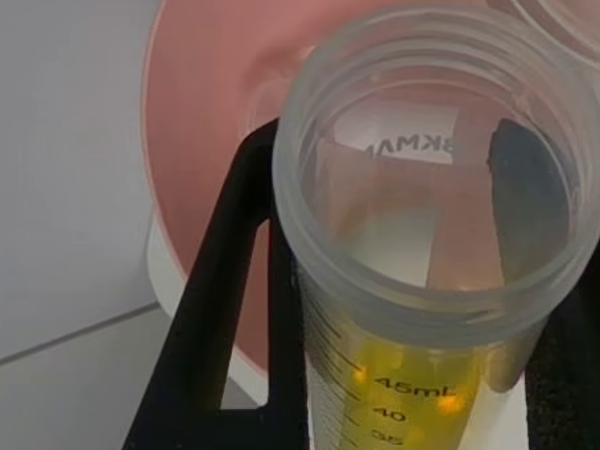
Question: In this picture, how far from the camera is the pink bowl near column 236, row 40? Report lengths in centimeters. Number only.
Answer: 29.0

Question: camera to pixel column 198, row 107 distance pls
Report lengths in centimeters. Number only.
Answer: 29.6

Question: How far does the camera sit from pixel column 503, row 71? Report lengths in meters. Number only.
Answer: 0.102

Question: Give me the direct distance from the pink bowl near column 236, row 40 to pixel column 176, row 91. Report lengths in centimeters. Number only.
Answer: 2.7

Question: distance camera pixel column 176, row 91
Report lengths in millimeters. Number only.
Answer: 290

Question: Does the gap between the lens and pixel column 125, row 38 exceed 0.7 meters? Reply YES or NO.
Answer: NO

